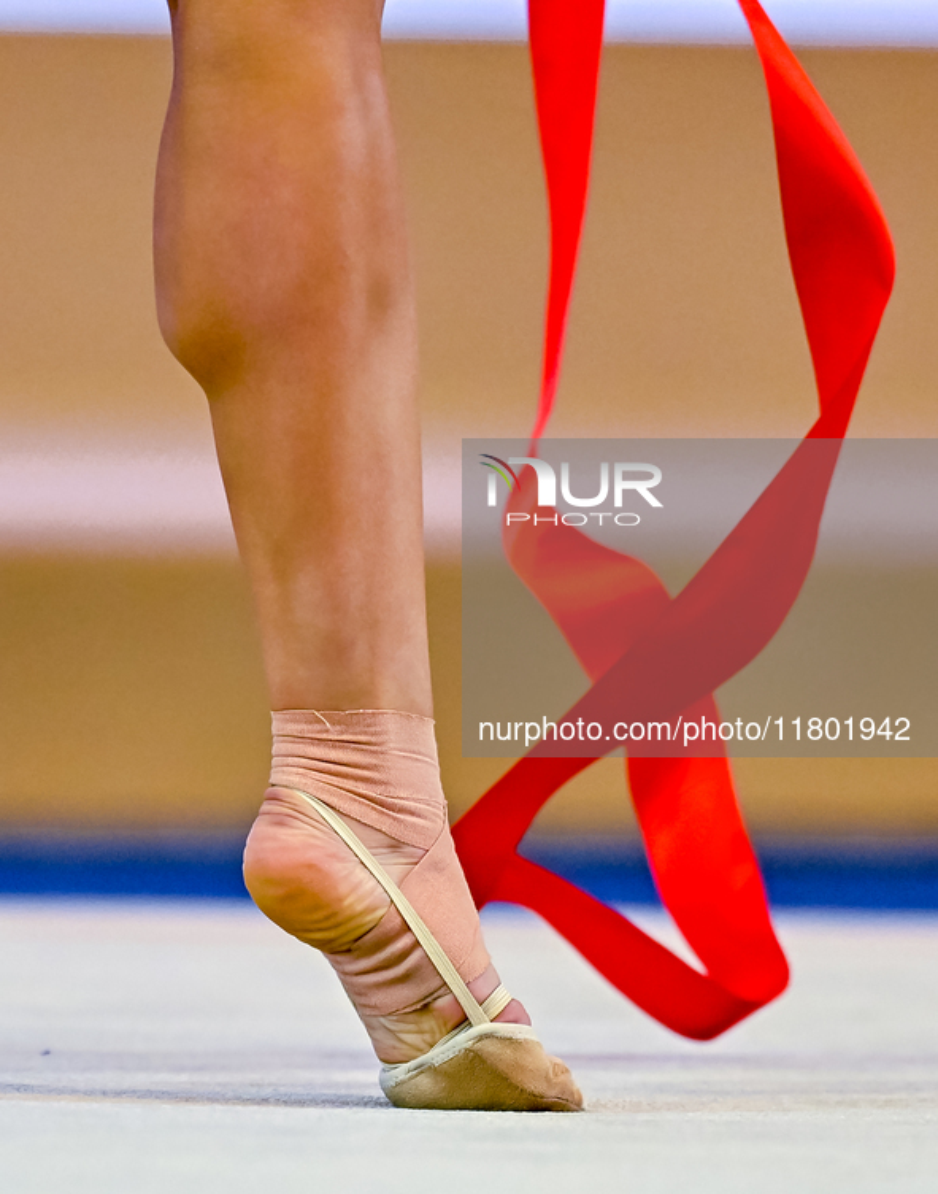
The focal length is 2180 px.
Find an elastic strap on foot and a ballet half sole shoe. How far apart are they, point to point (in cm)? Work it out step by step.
Elastic strap on foot: at (415, 921), depth ≈ 104.4 cm
Ballet half sole shoe: at (470, 1045), depth ≈ 103.6 cm
Gap across the image ≈ 6.3 cm
Depth gap = 104.4 - 103.6 = 0.8 cm
Distance = √(gap across the image² + depth gap²) = √(6.3² + 0.8²) = 6.4 cm
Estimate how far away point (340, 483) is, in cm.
102.9
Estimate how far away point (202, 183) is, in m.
1.049
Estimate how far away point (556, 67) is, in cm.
125.0
